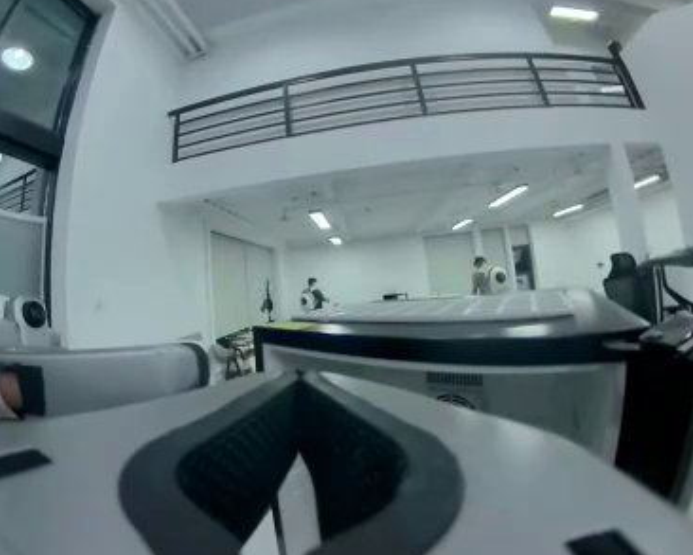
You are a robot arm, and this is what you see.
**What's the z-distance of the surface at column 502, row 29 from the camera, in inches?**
108.5 in.

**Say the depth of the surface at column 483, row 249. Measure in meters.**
6.728 m.

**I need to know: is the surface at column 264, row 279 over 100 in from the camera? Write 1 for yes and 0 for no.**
1

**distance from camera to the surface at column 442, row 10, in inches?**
110.4 in.

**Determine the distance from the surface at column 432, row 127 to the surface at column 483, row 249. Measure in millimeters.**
4869 mm.

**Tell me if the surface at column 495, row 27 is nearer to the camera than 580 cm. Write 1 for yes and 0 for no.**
1

